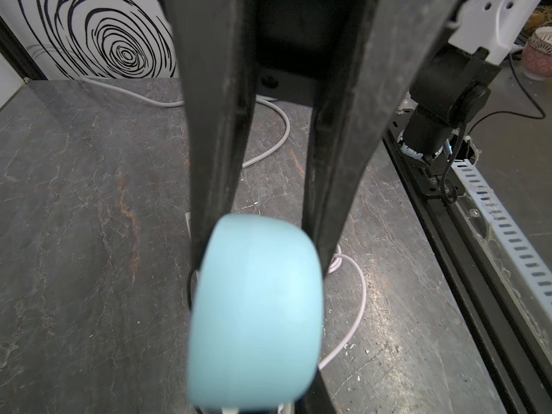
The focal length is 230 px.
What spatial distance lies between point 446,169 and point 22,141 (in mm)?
687

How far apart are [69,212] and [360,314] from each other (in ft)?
1.31

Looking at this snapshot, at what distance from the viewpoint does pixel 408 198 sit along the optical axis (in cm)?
34.2

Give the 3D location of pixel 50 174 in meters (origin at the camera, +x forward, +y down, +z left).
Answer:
(0.372, -0.046, 0.345)

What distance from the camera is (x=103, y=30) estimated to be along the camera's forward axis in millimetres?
504

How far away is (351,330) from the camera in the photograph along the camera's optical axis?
24.4 cm

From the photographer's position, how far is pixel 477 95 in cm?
27.8

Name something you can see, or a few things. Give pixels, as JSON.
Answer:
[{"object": "case", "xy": [256, 308]}]

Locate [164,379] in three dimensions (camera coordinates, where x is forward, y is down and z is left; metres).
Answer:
(0.226, 0.156, 0.107)

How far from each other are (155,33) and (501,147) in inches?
28.19

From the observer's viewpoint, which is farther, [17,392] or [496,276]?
[496,276]

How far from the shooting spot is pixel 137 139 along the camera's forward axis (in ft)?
1.36

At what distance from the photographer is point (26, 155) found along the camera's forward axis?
0.39 m

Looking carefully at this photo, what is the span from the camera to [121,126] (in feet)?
1.43

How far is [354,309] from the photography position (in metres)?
0.26

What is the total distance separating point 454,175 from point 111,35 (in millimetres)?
715

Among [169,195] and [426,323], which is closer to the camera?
[426,323]

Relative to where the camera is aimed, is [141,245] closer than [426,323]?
No
